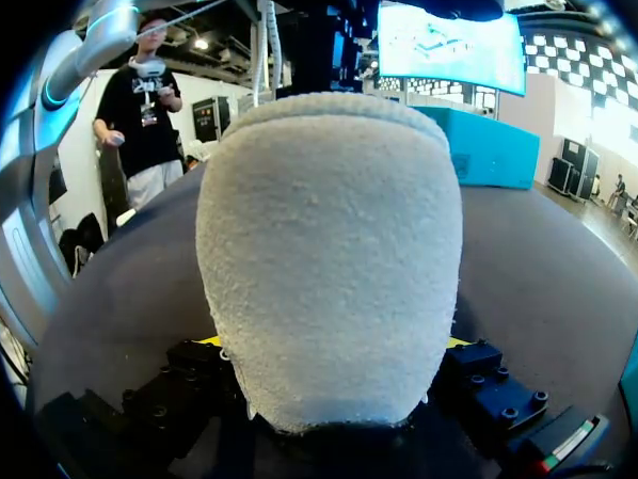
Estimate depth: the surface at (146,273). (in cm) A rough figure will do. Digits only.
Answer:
20
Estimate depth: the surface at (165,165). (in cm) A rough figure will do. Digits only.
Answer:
88
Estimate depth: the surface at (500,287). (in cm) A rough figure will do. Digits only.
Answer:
14
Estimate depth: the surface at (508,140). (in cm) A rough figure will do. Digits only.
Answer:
29
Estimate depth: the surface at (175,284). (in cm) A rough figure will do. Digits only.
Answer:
18
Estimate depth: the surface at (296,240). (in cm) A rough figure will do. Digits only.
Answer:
5
